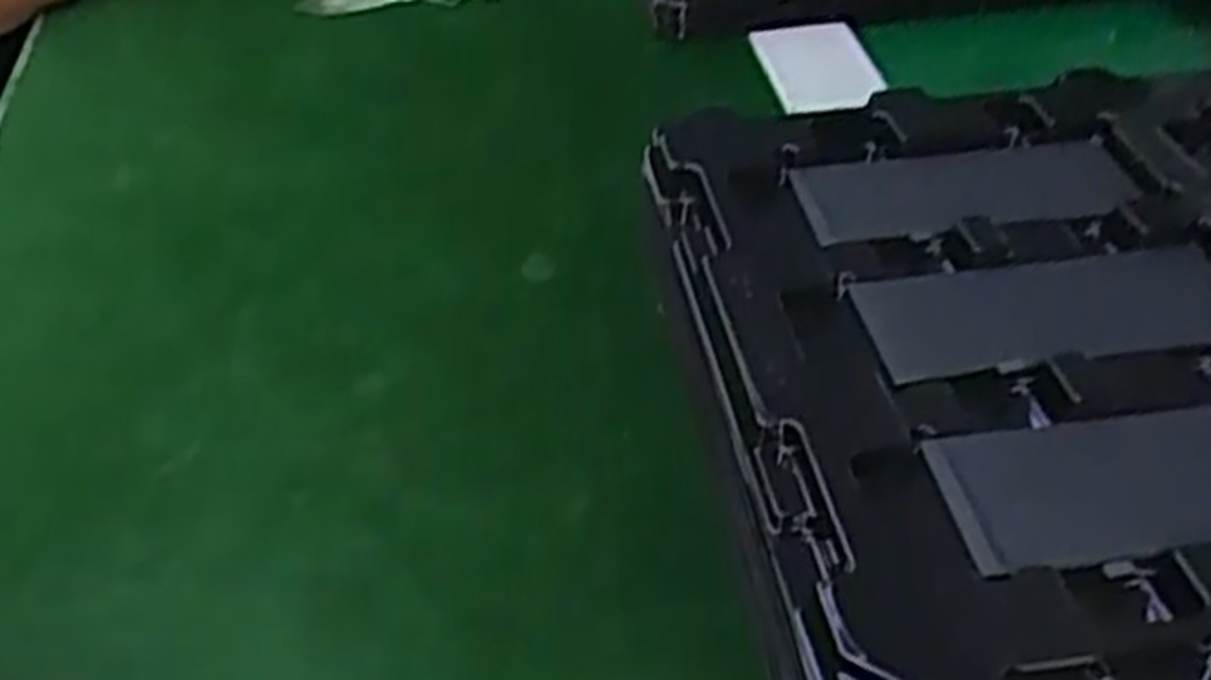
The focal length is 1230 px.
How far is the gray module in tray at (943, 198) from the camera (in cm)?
34.1
